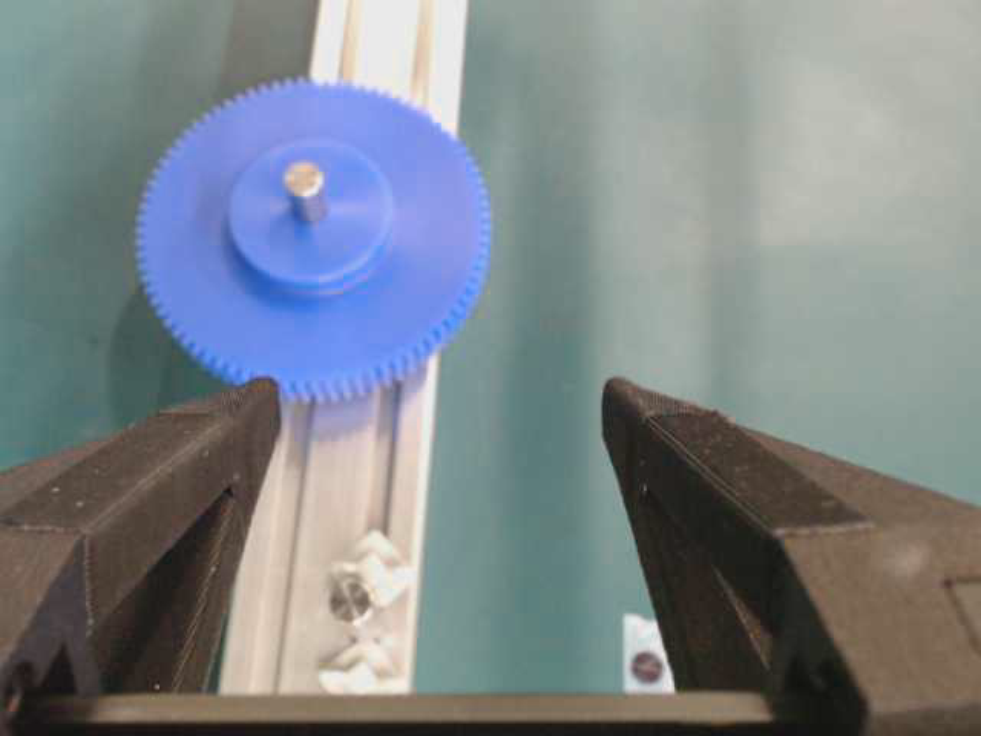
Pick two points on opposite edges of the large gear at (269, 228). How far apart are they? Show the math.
True span: about 12.7 cm
Edges: (143, 197), (482, 282)
Apparent span = sqrt((482 - 143)^2 + (282 - 197)^2) = 349 px
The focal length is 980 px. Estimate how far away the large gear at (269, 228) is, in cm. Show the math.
Distance from the camera = focal length * true span / apparent span = 980 * 12.7 / 349 = 35.7 cm
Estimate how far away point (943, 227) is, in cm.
42.7
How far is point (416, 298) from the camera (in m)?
0.346
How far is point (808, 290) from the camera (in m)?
0.409
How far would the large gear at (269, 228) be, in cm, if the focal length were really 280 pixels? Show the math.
Distance from the camera = focal length * true span / apparent span = 280 * 12.7 / 349 = 10.2 cm
